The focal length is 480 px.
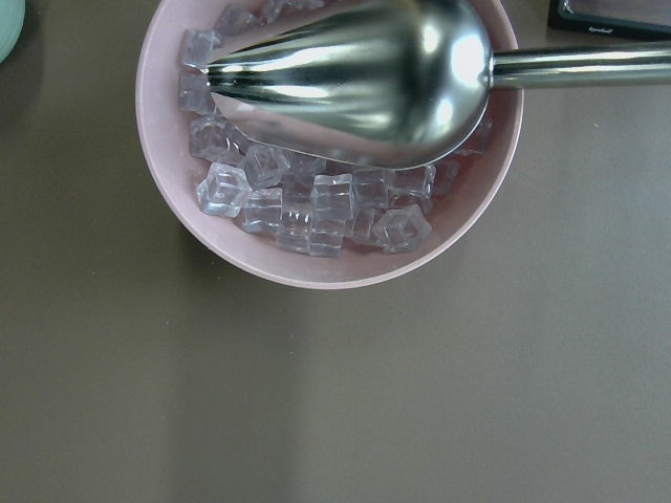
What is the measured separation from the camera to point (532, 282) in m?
0.343

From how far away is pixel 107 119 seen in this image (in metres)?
0.349

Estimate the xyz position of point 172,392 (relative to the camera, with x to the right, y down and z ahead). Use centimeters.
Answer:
(-11.8, 10.3, 34.9)

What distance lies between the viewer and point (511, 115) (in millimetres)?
252

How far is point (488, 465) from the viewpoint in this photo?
1.130 feet

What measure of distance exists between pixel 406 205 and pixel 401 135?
5.3 cm

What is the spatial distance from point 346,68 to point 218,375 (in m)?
0.229

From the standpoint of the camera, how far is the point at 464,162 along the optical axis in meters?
0.291

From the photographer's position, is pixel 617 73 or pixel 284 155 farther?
pixel 284 155

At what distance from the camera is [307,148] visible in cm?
27.0

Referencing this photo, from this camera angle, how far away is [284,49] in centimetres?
24.7

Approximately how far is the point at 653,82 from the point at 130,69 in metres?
0.324

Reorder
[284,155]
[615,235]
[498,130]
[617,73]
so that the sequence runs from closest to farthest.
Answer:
1. [617,73]
2. [498,130]
3. [284,155]
4. [615,235]

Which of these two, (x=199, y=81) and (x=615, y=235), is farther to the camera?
(x=615, y=235)

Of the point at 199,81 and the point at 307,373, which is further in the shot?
the point at 307,373

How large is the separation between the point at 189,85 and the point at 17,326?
0.729ft

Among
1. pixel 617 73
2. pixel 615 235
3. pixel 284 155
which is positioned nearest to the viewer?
pixel 617 73

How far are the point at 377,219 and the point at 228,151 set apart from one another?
99 millimetres

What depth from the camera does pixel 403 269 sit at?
24.8cm

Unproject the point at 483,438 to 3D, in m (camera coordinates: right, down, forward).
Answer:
(0.105, 0.134, 0.344)

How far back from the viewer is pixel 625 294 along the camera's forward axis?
0.341 metres

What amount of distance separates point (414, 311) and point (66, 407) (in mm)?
261

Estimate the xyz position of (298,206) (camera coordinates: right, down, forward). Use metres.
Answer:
(-0.023, -0.026, 0.295)
